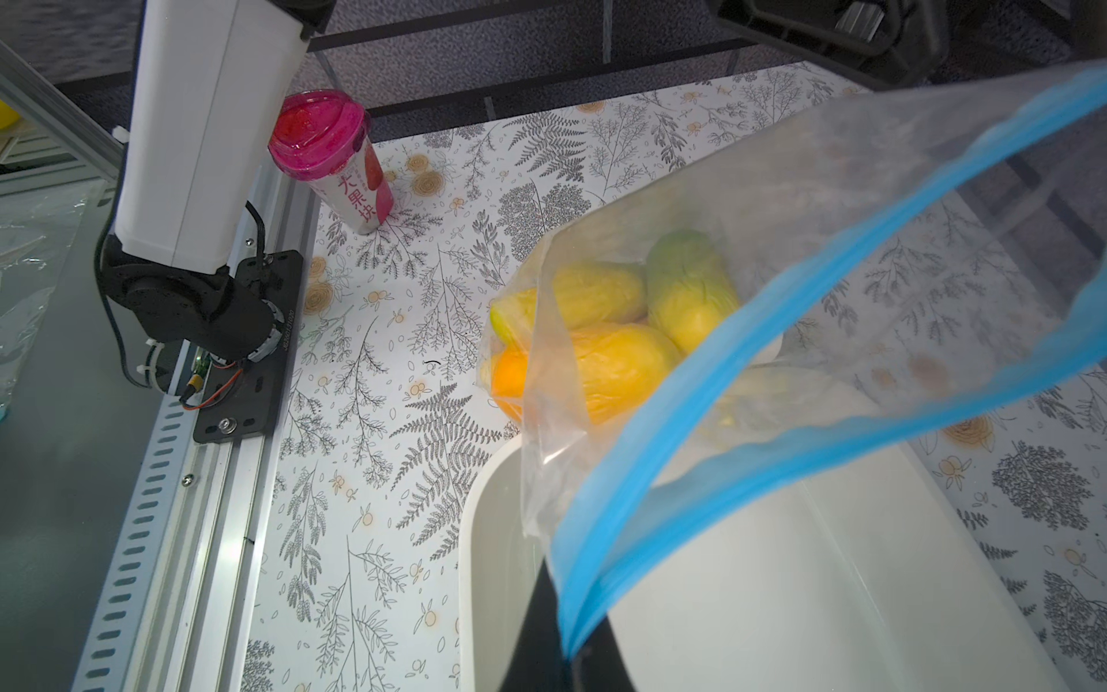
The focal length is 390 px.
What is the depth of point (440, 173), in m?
0.48
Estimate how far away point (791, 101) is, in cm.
49.0
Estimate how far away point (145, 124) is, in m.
0.20
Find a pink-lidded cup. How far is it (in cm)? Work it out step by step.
Pixel: (320, 133)
Endpoints: (311, 187), (367, 120)
Size in the image = sqrt((367 - 311)^2 + (187 - 120)^2) = 87 px
True size: about 8.2 cm
Distance from the camera = focal length * true size / size in the image = 390 * 8.2 / 87 = 36.8 cm
